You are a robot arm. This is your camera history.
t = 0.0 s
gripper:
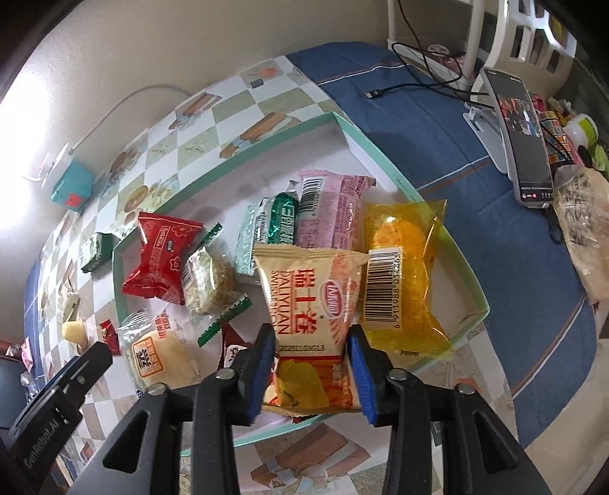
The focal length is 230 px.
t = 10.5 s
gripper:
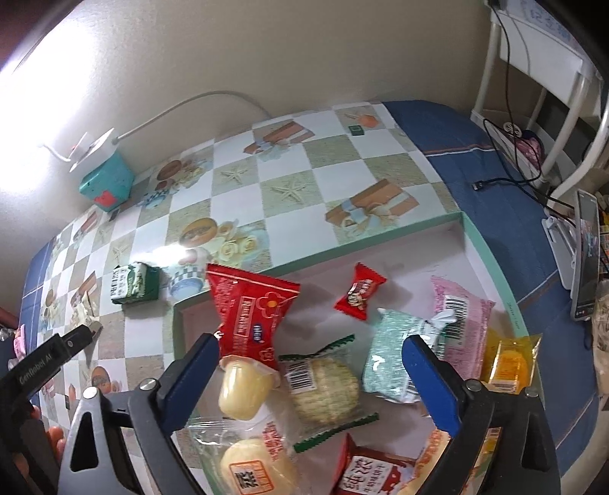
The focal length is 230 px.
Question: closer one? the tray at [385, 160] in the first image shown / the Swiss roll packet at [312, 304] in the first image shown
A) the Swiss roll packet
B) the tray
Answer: A

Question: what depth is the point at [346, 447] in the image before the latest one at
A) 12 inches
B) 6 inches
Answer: B

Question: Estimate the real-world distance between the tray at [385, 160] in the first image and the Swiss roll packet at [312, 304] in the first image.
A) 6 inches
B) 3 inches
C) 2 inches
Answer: A

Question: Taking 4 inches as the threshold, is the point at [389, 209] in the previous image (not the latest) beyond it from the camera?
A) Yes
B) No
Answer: A

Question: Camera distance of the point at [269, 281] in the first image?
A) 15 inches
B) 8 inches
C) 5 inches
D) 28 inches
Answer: C

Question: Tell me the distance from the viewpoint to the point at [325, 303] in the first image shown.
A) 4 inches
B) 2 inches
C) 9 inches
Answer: A

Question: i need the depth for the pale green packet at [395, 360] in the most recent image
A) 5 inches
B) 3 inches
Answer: A

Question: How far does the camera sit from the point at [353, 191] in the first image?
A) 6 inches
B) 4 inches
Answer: A

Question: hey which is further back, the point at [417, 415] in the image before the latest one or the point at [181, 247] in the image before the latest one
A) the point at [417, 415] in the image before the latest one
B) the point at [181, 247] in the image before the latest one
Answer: B

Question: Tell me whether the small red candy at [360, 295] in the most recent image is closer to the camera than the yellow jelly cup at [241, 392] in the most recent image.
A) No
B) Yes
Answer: A

